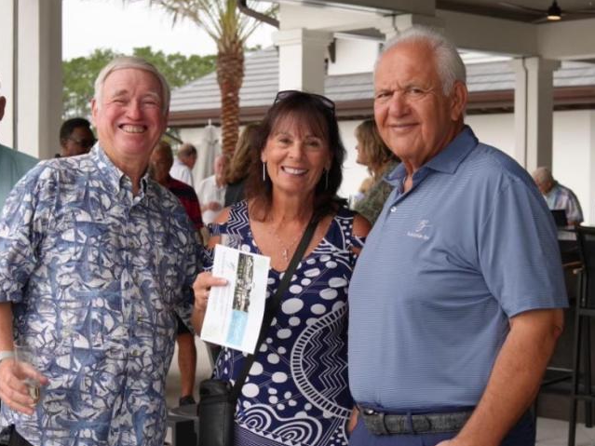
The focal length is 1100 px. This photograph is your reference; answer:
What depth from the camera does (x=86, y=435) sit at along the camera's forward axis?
263 centimetres

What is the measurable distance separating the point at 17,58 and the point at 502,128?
1697cm

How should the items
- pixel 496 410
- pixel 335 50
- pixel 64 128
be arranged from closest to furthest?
pixel 496 410 → pixel 64 128 → pixel 335 50

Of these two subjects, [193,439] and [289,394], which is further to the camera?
[193,439]

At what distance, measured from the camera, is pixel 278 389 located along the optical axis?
9.46 ft

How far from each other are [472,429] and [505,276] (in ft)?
1.09

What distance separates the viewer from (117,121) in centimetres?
275

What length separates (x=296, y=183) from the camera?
2973 mm

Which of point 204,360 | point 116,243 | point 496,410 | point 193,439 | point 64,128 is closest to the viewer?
point 496,410

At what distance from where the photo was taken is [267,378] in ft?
9.49

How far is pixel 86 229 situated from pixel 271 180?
617 mm

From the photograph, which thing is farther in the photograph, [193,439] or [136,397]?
[193,439]

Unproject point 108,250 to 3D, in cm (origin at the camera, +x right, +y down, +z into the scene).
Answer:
(-46, 7, 268)

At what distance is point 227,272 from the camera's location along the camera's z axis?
2.68 metres

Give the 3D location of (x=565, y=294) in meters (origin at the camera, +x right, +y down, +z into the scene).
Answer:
(0.58, 0.15, 2.38)

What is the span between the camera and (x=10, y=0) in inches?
354

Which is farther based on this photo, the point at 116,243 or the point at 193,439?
the point at 193,439

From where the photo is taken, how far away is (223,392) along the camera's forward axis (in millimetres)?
2905

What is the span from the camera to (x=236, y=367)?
115 inches

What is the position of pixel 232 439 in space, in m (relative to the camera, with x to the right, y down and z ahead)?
(-0.17, 0.58, 2.90)

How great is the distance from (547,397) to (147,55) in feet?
120

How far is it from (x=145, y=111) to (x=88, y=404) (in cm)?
74

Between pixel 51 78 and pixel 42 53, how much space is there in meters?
0.22
